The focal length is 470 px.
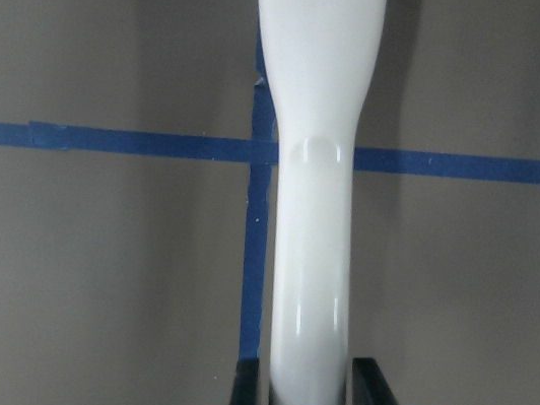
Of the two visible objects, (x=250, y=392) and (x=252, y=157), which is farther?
(x=252, y=157)

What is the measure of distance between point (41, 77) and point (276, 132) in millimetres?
102

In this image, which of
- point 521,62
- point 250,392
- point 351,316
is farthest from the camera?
point 351,316

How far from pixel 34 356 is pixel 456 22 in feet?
0.804

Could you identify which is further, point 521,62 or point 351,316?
point 351,316

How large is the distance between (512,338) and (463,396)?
0.037m

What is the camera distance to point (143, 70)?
195mm

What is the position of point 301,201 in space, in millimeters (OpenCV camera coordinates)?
(10, 0, 146)

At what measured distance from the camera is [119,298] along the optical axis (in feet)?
0.727

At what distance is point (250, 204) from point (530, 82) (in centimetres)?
12.4

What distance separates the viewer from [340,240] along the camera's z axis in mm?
146

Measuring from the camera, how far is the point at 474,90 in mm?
188

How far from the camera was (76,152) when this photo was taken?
206mm

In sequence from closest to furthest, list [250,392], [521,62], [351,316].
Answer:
[250,392] → [521,62] → [351,316]

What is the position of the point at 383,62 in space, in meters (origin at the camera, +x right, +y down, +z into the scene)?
(0.045, -0.056, 0.188)

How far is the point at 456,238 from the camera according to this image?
0.667 ft

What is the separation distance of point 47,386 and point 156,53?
0.569 ft

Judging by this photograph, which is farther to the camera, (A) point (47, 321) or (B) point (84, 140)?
(A) point (47, 321)

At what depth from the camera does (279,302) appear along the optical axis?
0.147m

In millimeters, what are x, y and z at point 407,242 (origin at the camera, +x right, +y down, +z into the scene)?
(60, 17, 205)

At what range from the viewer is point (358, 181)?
7.89 inches

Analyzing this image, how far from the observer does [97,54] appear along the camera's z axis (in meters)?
0.195

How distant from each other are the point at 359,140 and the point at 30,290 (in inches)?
6.63
